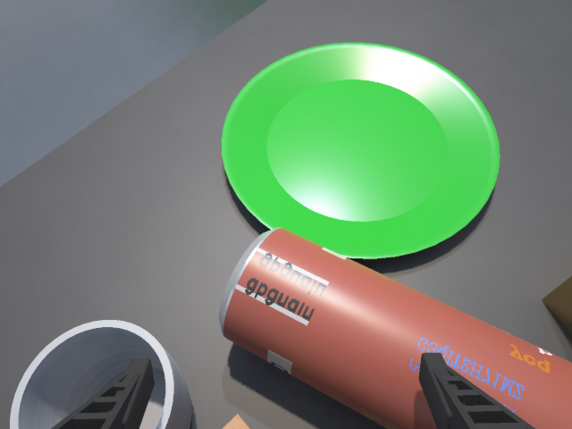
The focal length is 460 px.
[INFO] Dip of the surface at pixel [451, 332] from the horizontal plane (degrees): 20
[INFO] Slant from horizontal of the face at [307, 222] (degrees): 19
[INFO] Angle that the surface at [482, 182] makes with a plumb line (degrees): 70
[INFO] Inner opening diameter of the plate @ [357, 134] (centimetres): 15.2
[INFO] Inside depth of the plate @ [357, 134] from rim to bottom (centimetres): 0.8
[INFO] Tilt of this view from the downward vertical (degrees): 31
